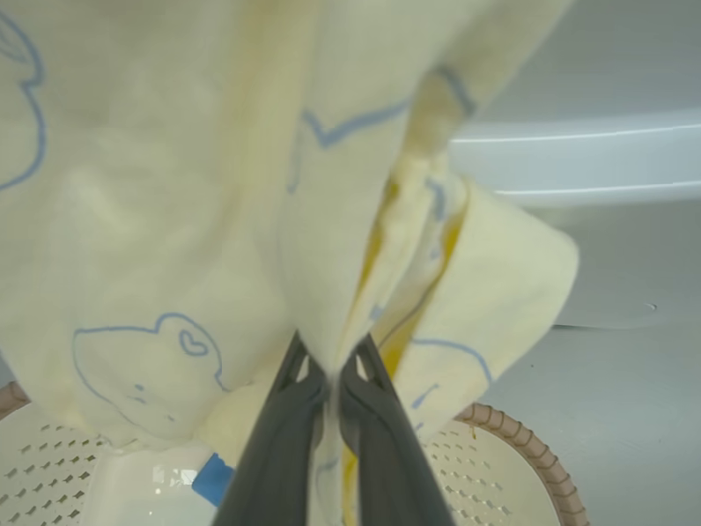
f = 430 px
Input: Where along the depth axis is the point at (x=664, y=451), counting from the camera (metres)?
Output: 0.414 m.
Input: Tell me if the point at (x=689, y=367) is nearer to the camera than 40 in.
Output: Yes.
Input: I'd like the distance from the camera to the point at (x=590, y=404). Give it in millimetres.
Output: 408 mm.
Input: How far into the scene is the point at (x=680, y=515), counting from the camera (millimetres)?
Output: 398 mm.
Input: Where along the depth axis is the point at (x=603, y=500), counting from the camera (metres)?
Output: 0.384 m.
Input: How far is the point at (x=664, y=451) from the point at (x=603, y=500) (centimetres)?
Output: 8.7 cm.
